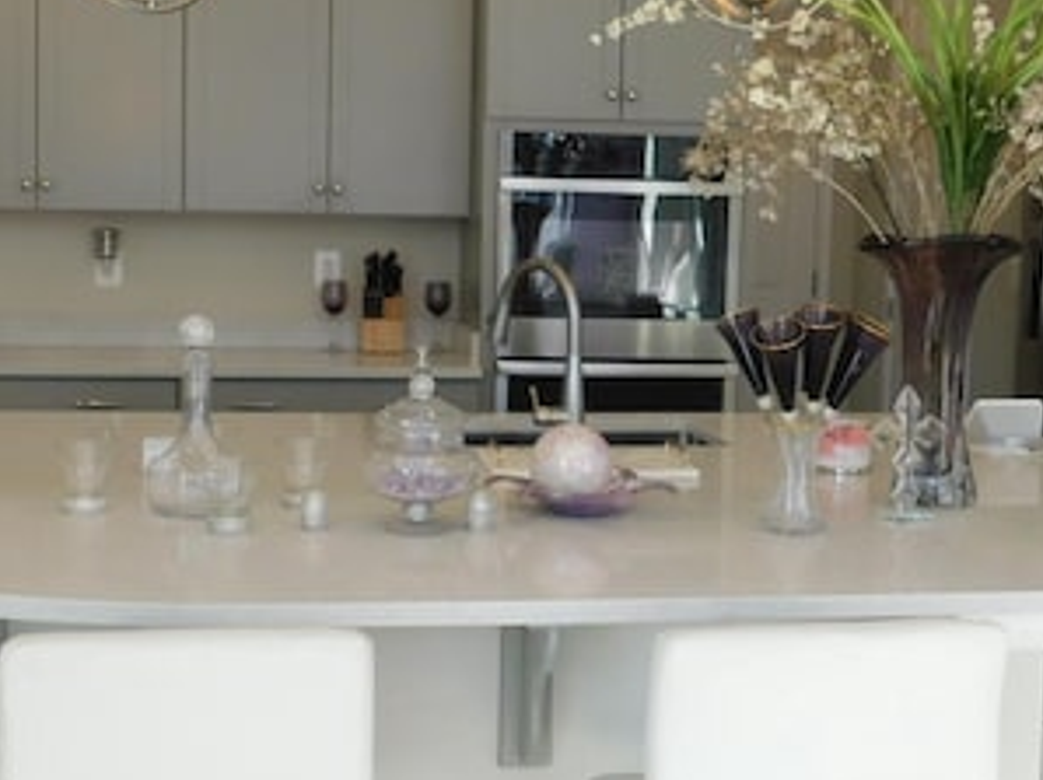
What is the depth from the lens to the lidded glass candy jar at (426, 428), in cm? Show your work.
Edge pixels: (420, 350), (420, 526)
True size across the line of sight ≈ 24.2 cm
Apparent size = 526 - 350 = 176 px
Focal length ≈ 1580 px
Depth = focal length · true size / apparent size = 1580 · 24.2 / 176 = 217.2 cm
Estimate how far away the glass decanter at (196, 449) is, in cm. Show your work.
Edge pixels: (194, 314), (193, 517)
True size across the line of sight ≈ 28.5 cm
Apparent size = √((194 - 193)² + (517 - 314)²) = 203 px
Depth = focal length · true size / apparent size = 1580 · 28.5 / 203 = 221.8 cm
